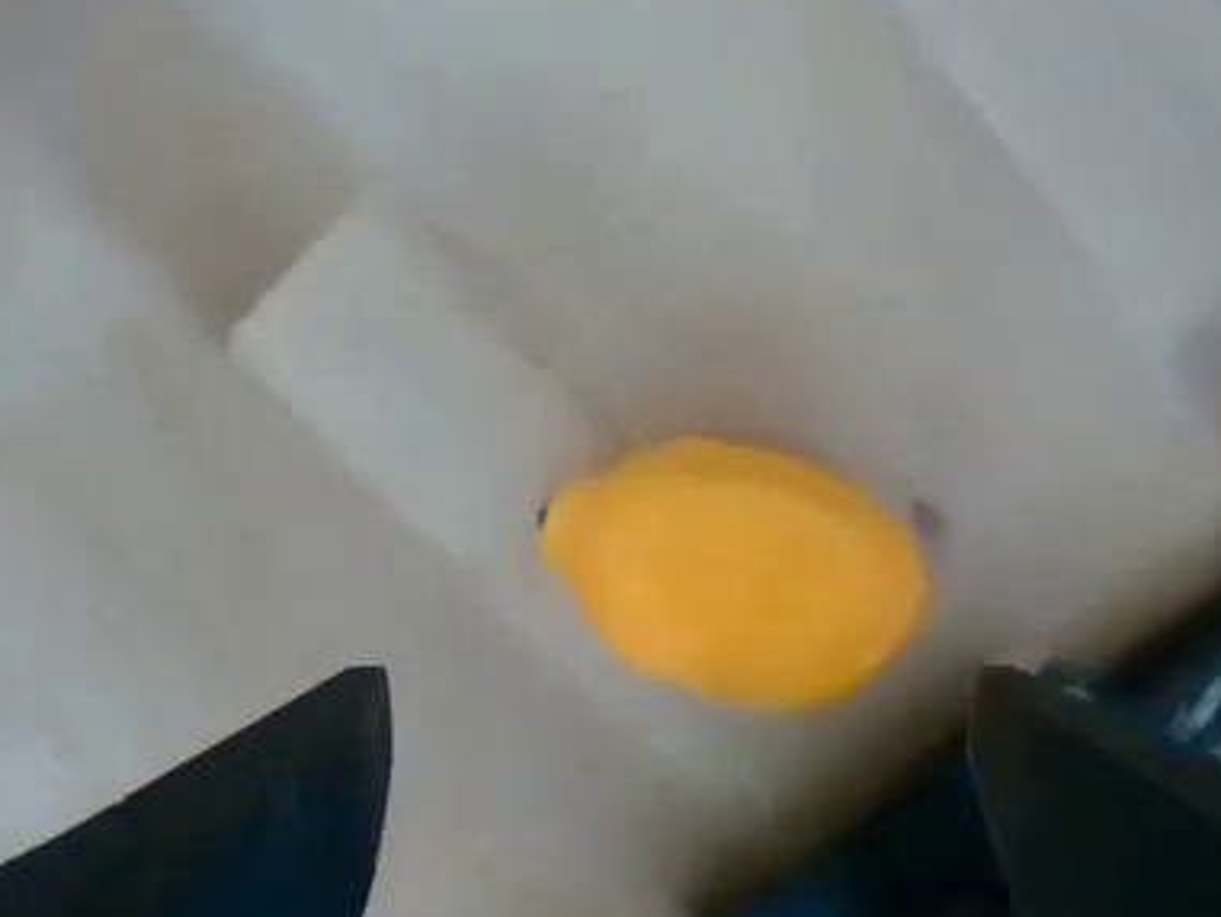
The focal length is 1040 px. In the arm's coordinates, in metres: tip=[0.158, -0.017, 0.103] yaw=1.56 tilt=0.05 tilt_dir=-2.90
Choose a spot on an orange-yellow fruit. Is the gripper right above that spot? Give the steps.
Orange-yellow fruit: pixel (735, 575)
Going straight down, the gripper lands at: (659, 499)
Error right in the picture ≈ 0.013 m
Error up in the picture ≈ -0.013 m
Picture right, in the arm's axes = (cos(yaw), sin(yaw)) = (cos(1.56), sin(1.56)) = (0.011, 1.000)
Picture up, in the arm's axes = (-sin(yaw), cos(yaw)) = (-1.000, 0.011)
Move = error right * picture right + error up * picture up = 0.013 * (0.011, 1.000) + (-0.013) * (-1.000, 0.011) = (0.013, 0.013) m
New position = tip + move = (0.158, -0.017) + (0.013, 0.013) = (0.171, -0.004) m
Distance to move = sqrt(0.013^2 + 0.013^2) = 0.018 m
Lined up (within 0.02 m)? 0.018 < 0.02, so yes
